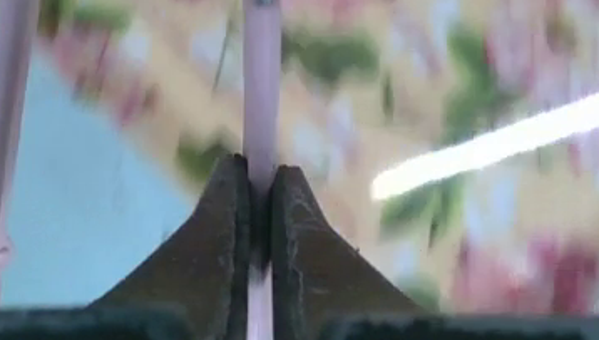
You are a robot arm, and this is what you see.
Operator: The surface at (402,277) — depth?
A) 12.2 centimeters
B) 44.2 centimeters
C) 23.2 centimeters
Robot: C)
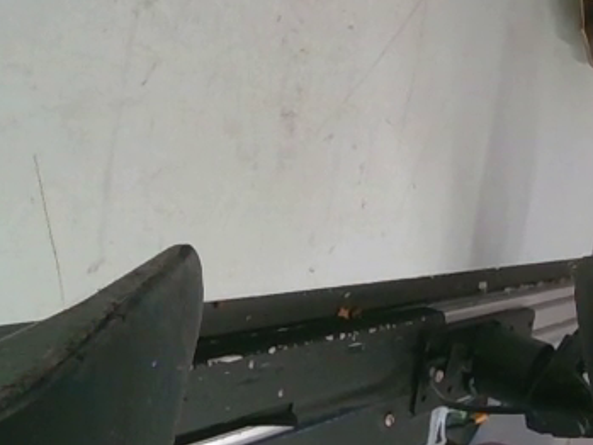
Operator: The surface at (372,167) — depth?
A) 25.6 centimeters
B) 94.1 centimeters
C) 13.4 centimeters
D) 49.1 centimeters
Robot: D)
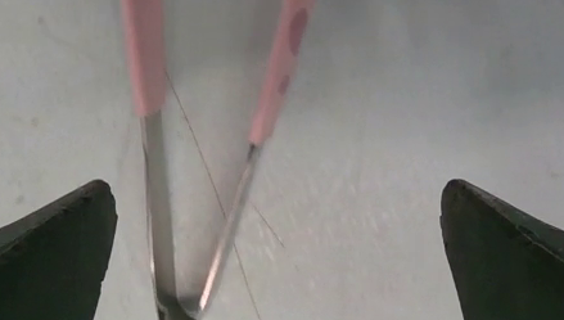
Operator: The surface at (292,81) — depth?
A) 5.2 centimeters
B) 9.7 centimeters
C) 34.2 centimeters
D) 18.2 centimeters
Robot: D)
